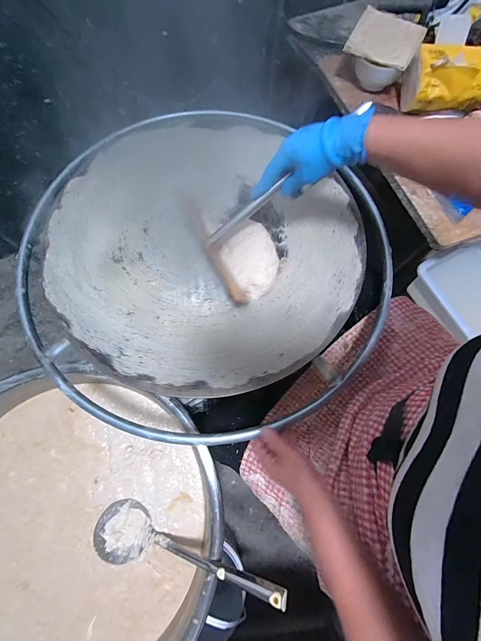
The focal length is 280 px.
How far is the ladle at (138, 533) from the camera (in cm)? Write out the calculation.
Edges: (92, 536), (286, 590)
Real size: about 36.6 cm
Size in the image = sqrt((286 - 92)^2 + (590 - 536)^2) = 201 px
Depth = focal length * real size / size in the image = 280 * 36.6 / 201 = 51.0 cm
